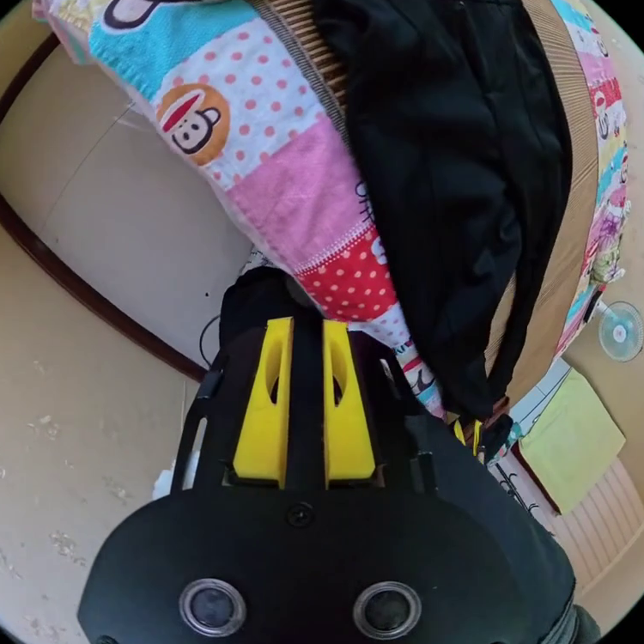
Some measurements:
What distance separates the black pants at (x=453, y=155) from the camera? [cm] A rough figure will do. It's about 26 cm away.
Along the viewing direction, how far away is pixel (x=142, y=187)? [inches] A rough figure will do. I'd estimate 28 in.
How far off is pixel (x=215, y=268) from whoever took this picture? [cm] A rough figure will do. 102 cm, roughly.
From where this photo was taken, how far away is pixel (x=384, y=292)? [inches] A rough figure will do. I'd say 15 in.
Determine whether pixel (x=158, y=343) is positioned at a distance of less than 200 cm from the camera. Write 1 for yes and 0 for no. 1
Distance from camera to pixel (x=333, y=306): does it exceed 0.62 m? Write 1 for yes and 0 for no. 0
